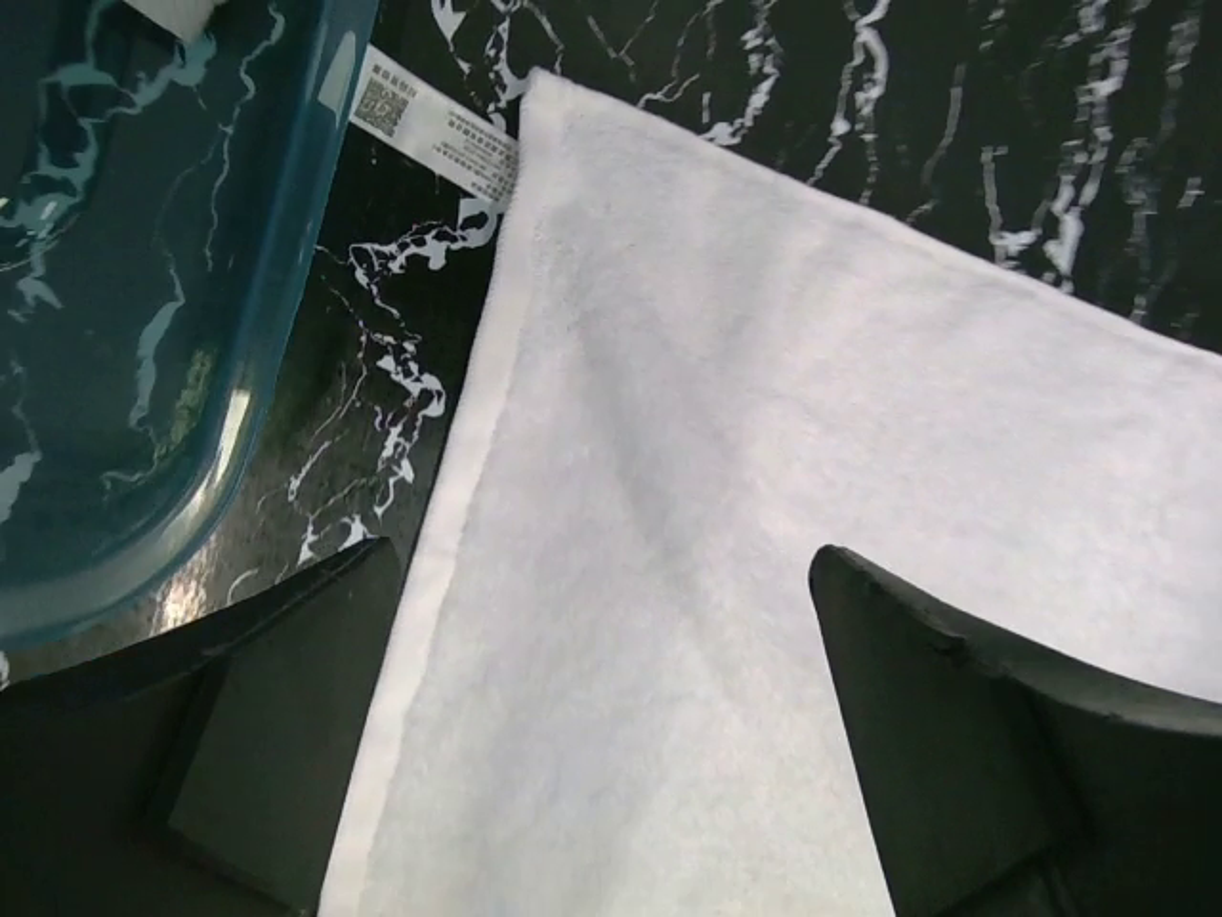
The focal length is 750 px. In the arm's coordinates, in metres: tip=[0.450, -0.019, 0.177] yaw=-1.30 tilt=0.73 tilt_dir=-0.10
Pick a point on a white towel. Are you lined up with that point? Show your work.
White towel: at (736, 373)
Spot straight below the gripper: (483, 435)
Gap right in the image ≈ 0.111 m
Gap up in the image ≈ 0.024 m
Image right, in the arm's axes = (cos(yaw), sin(yaw)) = (cos(-1.30), sin(-1.30)) = (0.267, -0.964)
Image up, in the arm's axes = (-sin(yaw), cos(yaw)) = (0.964, 0.267)
Move = gap right · image right + gap up · image up = 0.111 · (0.267, -0.964) + 0.024 · (0.964, 0.267) = (0.053, -0.101) m
Goal = tip + move = (0.450, -0.019) + (0.053, -0.101) = (0.503, -0.120) m
Distance to move = √(0.053² + (-0.101)²) = 0.114 m
Lined up (within 0.02 m)? 0.114 ≥ 0.02, so no
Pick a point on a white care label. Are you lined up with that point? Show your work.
White care label: at (401, 109)
Spot straight below the gripper: (483, 435)
Gap right in the image ≈ -0.027 m
Gap up in the image ≈ 0.122 m
Image right, in the arm's axes = (cos(yaw), sin(yaw)) = (cos(-1.30), sin(-1.30)) = (0.267, -0.964)
Image up, in the arm's axes = (-sin(yaw), cos(yaw)) = (0.964, 0.267)
Move = gap right · image right + gap up · image up = -0.027 · (0.267, -0.964) + 0.122 · (0.964, 0.267) = (0.110, 0.059) m
Goal = tip + move = (0.450, -0.019) + (0.110, 0.059) = (0.560, 0.040) m
Distance to move = √(0.110² + 0.059²) = 0.125 m
Lined up (within 0.02 m)? 0.125 ≥ 0.02, so no
